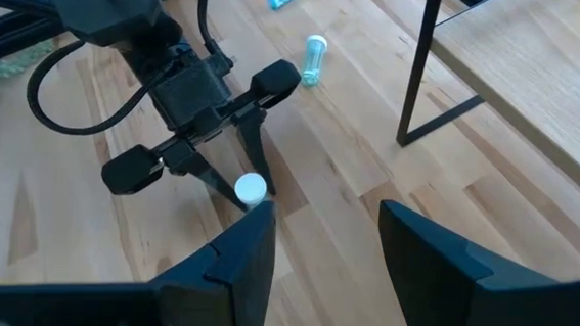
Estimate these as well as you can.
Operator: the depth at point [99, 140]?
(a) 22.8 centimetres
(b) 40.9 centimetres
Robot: (b) 40.9 centimetres
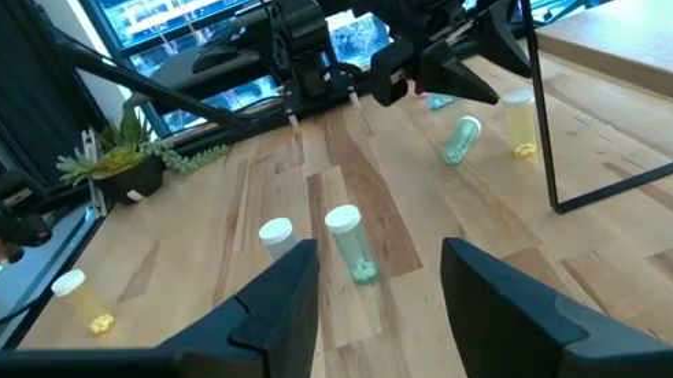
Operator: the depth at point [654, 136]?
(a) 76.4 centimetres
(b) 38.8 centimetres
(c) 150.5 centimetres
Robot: (b) 38.8 centimetres
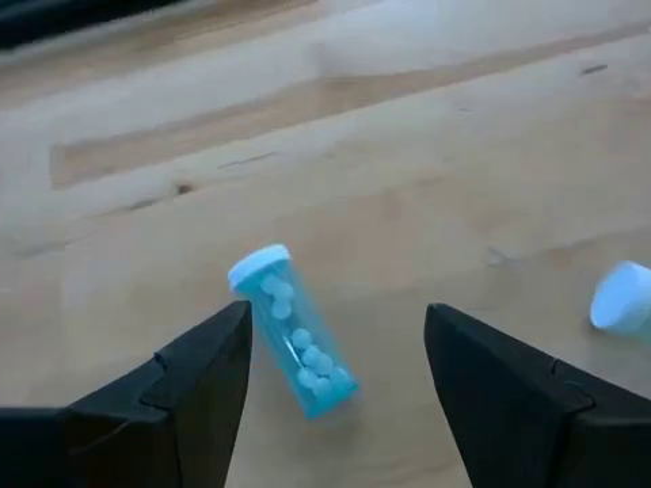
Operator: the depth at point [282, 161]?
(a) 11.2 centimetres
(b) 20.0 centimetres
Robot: (b) 20.0 centimetres
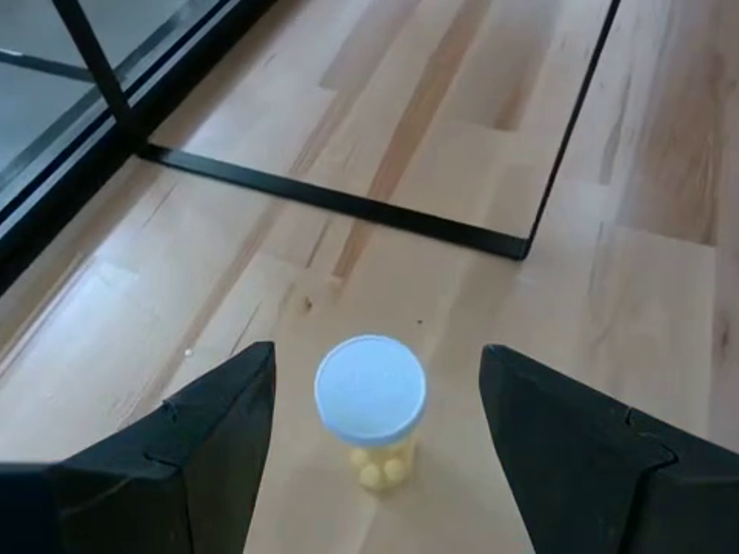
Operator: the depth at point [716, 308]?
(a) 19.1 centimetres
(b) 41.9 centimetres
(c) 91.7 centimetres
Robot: (a) 19.1 centimetres
